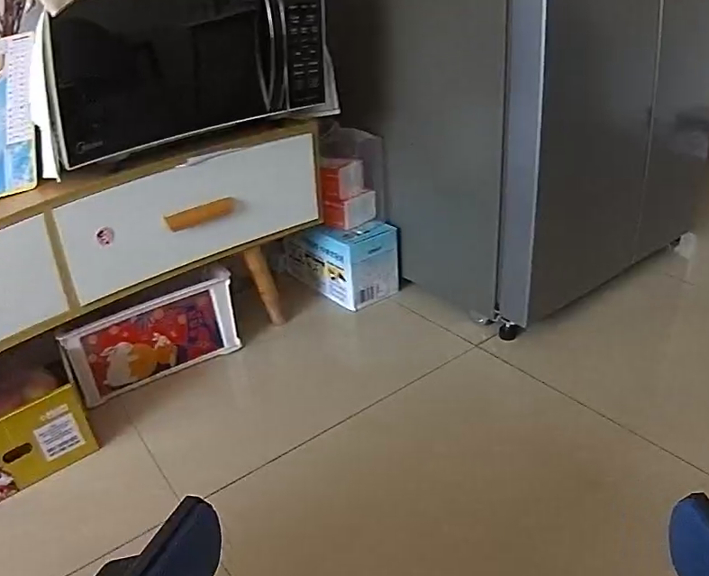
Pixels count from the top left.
(1) Could you check if the spot at pixel (347, 400) is closer to the camera than 200 centimeters? Answer yes or no.
Solution: Yes.
(2) camera to the spot at pixel (183, 447) distance pls
Use cm.
Solution: 84.5 centimeters.
(3) the camera and the spot at pixel (372, 381) more than 41 centimeters apart? Answer yes or no.
Solution: Yes.
(4) does the spot at pixel (197, 386) exceed 200 centimeters in distance from the camera
Answer yes or no.
Solution: No.
(5) Could you tell me how far apart the spot at pixel (347, 400) and the spot at pixel (100, 311) really are? Use cm.
Solution: 47.2 centimeters.
(6) What's the distance from my viewpoint to the spot at pixel (100, 311)? Use cm.
Solution: 92.7 centimeters.
(7) The spot at pixel (372, 381) to the spot at pixel (197, 386), how far? Use cm.
Solution: 32.4 centimeters.
